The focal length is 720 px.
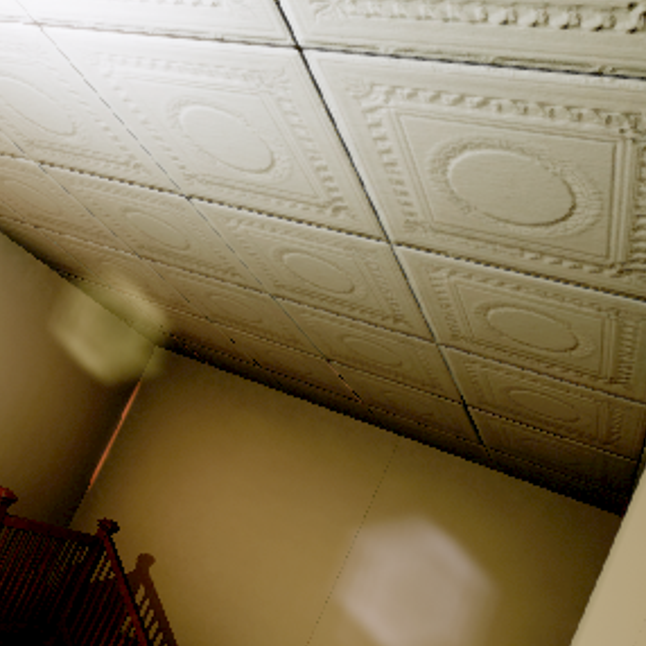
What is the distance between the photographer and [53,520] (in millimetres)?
6933

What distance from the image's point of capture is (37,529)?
15.5 feet

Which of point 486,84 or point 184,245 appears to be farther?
point 184,245

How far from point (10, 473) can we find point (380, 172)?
17.3 feet

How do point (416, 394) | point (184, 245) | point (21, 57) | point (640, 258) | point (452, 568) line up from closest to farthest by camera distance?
point (640, 258) < point (21, 57) < point (184, 245) < point (416, 394) < point (452, 568)

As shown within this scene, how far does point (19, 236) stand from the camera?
218 inches

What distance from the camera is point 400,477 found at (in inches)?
249

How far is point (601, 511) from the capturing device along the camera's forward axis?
18.8ft

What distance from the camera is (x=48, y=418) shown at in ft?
21.6

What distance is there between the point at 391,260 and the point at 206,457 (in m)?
4.53

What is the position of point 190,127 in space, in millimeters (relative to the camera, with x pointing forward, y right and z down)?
(2661, -484, -666)

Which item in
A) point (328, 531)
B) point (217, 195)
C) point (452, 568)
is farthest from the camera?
point (328, 531)

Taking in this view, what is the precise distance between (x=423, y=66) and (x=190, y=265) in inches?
103

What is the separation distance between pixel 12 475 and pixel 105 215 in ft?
11.3

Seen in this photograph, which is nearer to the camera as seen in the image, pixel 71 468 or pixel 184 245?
pixel 184 245

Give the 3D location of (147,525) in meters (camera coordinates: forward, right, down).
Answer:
(6.88, -1.77, 2.05)

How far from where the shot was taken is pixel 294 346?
5.05 meters

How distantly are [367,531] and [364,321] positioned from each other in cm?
296

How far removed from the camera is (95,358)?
696 cm

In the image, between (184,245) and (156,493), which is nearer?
(184,245)

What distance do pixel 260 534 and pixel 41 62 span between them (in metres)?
4.81

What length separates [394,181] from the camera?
95.5 inches

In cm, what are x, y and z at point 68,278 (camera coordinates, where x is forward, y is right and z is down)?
(630, -226, -36)
